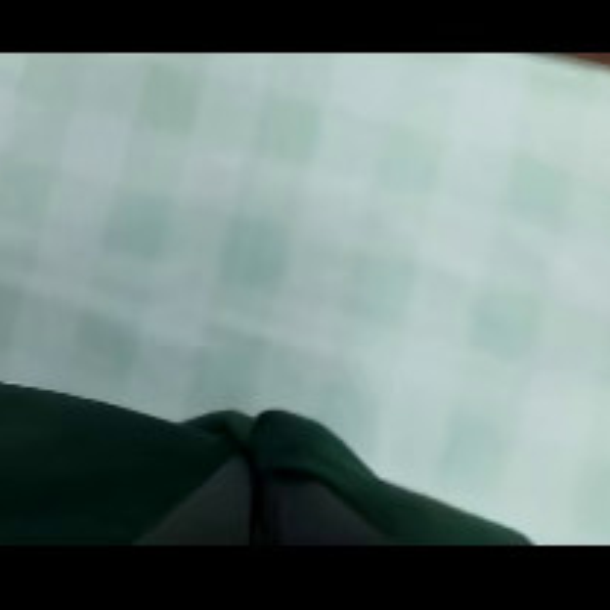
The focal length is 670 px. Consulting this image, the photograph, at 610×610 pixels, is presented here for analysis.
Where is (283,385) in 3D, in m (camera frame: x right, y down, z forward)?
(-0.014, 0.050, 0.415)

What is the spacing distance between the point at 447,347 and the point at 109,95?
269mm

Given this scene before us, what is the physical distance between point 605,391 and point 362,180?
193 mm

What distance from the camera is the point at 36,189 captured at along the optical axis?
0.43 m

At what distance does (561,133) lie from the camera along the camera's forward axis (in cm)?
43.0

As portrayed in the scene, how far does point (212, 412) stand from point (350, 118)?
0.20 metres

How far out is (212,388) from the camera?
0.41 metres

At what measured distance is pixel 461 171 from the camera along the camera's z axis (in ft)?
1.41

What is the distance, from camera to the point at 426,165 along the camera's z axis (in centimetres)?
42.9

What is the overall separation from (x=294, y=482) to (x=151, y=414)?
27.0 cm

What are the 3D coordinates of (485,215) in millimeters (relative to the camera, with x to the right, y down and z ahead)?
(110, -55, 426)

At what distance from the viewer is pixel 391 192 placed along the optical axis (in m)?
0.43

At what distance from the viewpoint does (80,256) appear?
424 millimetres

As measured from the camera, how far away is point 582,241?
424 millimetres

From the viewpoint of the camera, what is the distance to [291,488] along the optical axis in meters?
0.16

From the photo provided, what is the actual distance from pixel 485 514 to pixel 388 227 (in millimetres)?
183

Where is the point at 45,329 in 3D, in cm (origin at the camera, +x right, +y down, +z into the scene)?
(-16.6, 1.6, 41.9)

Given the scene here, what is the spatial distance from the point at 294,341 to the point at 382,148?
5.25 inches
